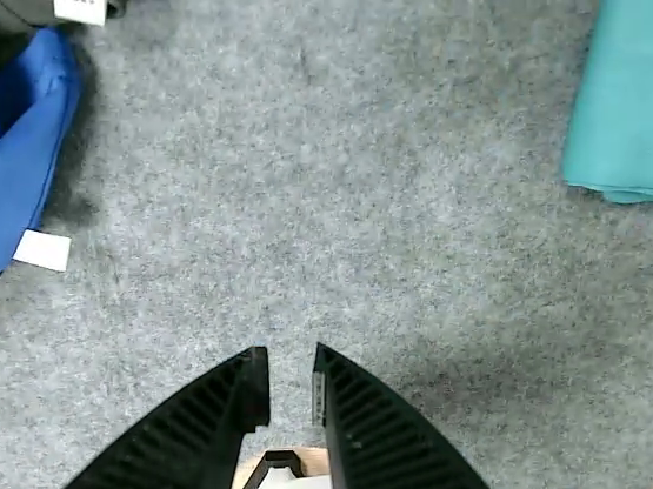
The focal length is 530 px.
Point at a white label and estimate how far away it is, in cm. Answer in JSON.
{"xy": [42, 252], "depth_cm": 20.0}
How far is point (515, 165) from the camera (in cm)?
20.3
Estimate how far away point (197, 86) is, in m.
0.195
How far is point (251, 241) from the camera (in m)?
0.218
